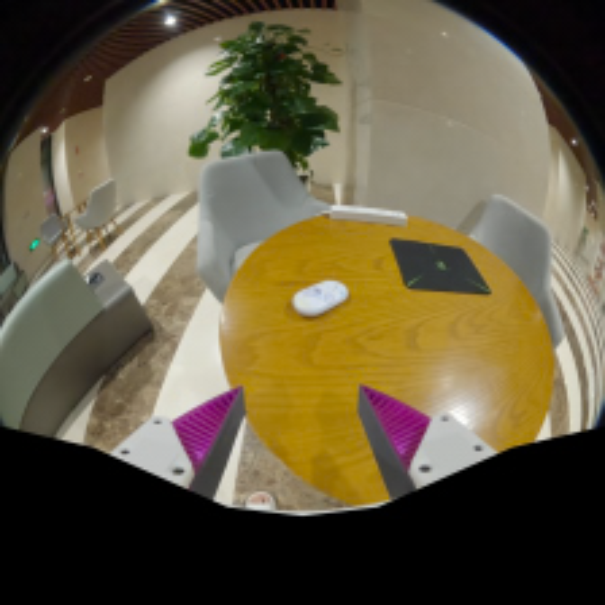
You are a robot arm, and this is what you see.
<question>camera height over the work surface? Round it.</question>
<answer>Approximately 12 in.</answer>
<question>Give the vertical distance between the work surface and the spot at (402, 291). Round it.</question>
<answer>Approximately 0 in.</answer>
